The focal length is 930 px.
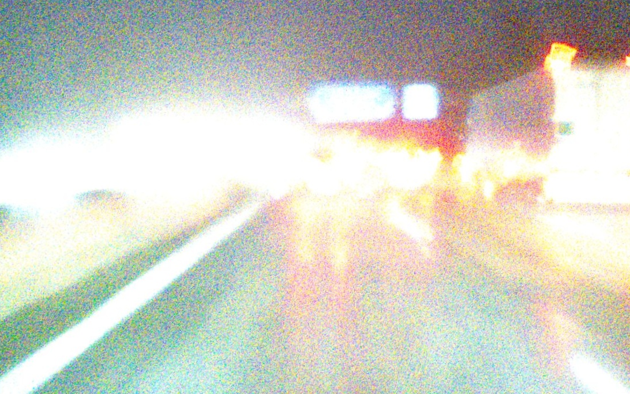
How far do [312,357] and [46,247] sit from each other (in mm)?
4588

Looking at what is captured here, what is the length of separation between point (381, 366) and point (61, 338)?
2745 millimetres

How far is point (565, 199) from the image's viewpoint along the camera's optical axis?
81.7 feet

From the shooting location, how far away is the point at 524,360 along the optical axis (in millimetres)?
7096

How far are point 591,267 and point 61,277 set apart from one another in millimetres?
17609

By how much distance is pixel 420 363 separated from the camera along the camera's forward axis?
686cm

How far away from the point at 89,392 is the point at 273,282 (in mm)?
5124

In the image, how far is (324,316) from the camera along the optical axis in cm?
902

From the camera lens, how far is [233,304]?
32.2ft

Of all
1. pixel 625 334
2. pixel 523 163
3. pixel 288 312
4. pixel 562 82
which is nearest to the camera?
pixel 625 334

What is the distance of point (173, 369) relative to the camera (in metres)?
6.82

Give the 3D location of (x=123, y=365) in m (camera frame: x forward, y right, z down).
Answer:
(6.90, -1.39, 1.17)

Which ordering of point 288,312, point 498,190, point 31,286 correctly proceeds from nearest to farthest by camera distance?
point 288,312 → point 31,286 → point 498,190

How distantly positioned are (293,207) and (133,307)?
20.1 meters

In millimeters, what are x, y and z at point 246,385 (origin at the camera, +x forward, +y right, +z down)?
(6313, -455, 1201)

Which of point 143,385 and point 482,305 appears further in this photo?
point 482,305

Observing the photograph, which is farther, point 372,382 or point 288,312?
point 288,312

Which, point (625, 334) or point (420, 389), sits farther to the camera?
point (625, 334)

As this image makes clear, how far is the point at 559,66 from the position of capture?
24838 millimetres

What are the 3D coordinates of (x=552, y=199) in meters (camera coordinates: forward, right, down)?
(25.08, 6.45, 0.06)

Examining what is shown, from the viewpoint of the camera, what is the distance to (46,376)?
21.7ft

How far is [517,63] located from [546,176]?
302 cm

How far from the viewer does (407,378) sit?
258 inches
